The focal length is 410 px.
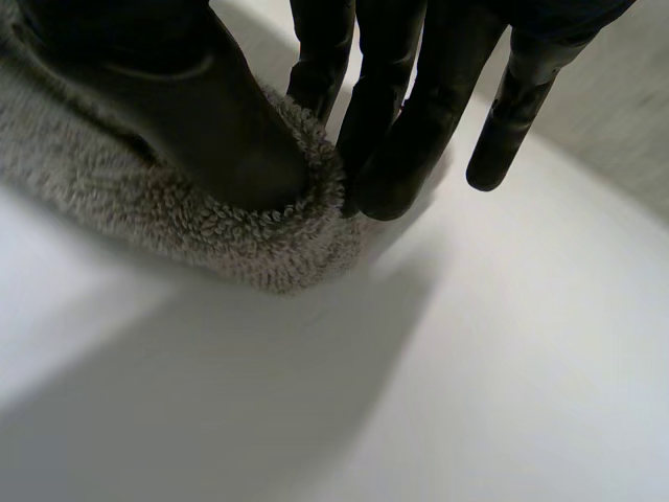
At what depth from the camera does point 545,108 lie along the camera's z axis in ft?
1.869

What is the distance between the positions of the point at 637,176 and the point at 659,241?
0.444ft

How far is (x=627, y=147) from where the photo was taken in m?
0.541

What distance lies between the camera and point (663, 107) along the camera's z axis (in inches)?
19.98

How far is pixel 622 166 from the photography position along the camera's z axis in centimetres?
55.2

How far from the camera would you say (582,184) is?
48.8 cm

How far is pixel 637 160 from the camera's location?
1.775 ft

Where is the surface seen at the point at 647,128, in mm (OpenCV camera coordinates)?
(406, -153, 523)

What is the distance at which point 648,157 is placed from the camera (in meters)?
0.534

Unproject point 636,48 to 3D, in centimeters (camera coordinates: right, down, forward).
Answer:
(37.3, -24.3, 49.9)

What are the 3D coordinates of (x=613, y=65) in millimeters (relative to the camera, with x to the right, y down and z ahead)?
(357, -230, 515)

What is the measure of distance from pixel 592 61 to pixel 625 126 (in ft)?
0.312

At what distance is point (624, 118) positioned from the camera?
1.742 feet

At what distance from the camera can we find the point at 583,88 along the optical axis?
0.540 meters

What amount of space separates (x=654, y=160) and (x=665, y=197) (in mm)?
52
